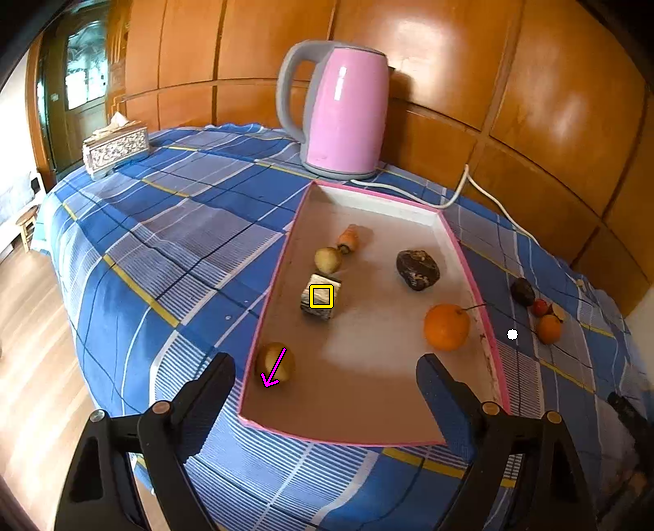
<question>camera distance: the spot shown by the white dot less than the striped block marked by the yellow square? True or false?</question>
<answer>false</answer>
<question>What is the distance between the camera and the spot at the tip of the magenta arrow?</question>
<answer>about 15.2 centimeters</answer>
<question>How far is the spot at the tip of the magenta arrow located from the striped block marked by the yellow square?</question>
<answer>about 7.3 centimeters</answer>
